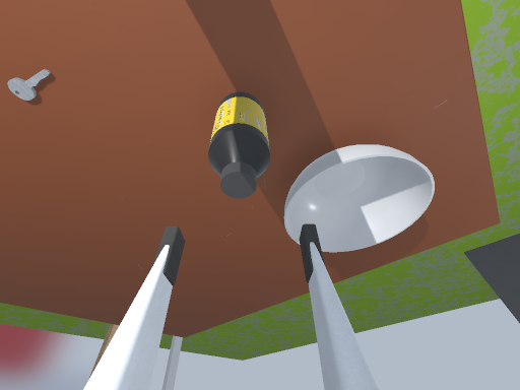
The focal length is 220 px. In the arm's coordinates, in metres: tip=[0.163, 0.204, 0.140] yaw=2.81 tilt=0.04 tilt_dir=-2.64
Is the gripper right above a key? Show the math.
Key: at (27, 85)
Going straight down, the gripper lands at: (242, 178)
Error right in the image: about -0.229 m
Error up in the image: about 0.034 m
Image right, in the arm's axes = (cos(yaw), sin(yaw)) = (cos(2.81), sin(2.81)) = (-0.946, 0.326)
Image up, in the arm's axes = (-sin(yaw), cos(yaw)) = (-0.326, -0.946)
Move = error right * image right + error up * image up = -0.229 * (-0.946, 0.326) + 0.034 * (-0.326, -0.946) = (0.206, -0.107) m
Goal = tip + move = (0.163, 0.204) + (0.206, -0.107) = (0.369, 0.097) m
Length of the move = sqrt(0.206^2 + (-0.107)^2) = 0.232 m
Lined up (within 0.02 m)? 0.232 >= 0.02, so no
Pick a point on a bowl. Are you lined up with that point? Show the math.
Bowl: at (359, 196)
Going straight down, the gripper lands at: (242, 178)
Error right in the image: about 0.186 m
Error up in the image: about -0.150 m
Image right, in the arm's axes = (cos(yaw), sin(yaw)) = (cos(2.81), sin(2.81)) = (-0.946, 0.326)
Image up, in the arm's axes = (-sin(yaw), cos(yaw)) = (-0.326, -0.946)
Move = error right * image right + error up * image up = 0.186 * (-0.946, 0.326) + (-0.150) * (-0.326, -0.946) = (-0.127, 0.203) m
Goal = tip + move = (0.163, 0.204) + (-0.127, 0.203) = (0.036, 0.407) m
Length of the move = sqrt((-0.127)^2 + 0.203^2) = 0.239 m
Lined up (within 0.02 m)? 0.239 >= 0.02, so no
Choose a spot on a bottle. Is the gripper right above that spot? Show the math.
Bottle: at (240, 144)
Going straight down, the gripper lands at: (242, 178)
Error right in the image: about -0.002 m
Error up in the image: about 0.014 m
Image right, in the arm's axes = (cos(yaw), sin(yaw)) = (cos(2.81), sin(2.81)) = (-0.946, 0.326)
Image up, in the arm's axes = (-sin(yaw), cos(yaw)) = (-0.326, -0.946)
Move = error right * image right + error up * image up = -0.002 * (-0.946, 0.326) + 0.014 * (-0.326, -0.946) = (-0.003, -0.014) m
Goal = tip + move = (0.163, 0.204) + (-0.003, -0.014) = (0.160, 0.190) m
Length of the move = sqrt((-0.003)^2 + (-0.014)^2) = 0.014 m
Lined up (within 0.02 m)? 0.014 < 0.02, so yes
